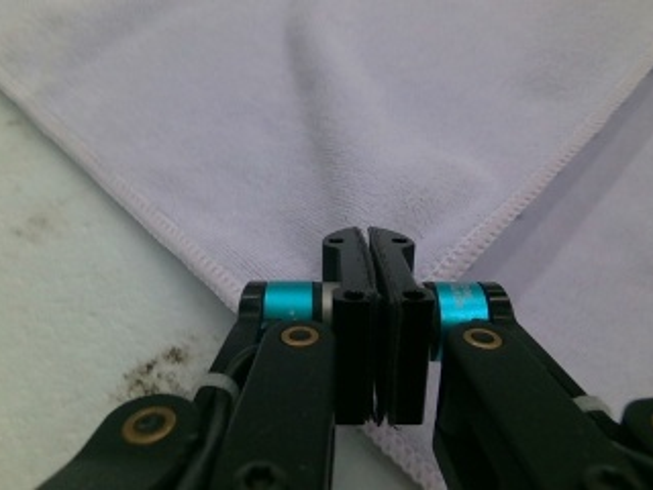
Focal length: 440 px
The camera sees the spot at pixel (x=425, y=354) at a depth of 3.2 in.
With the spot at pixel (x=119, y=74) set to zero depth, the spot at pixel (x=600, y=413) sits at -4.8 in.
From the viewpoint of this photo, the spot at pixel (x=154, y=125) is 6.7 in away.
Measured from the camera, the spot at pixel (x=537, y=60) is 7.6 in away.
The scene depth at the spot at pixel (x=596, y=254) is 5.6 in.
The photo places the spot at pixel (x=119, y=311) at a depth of 5.1 in.
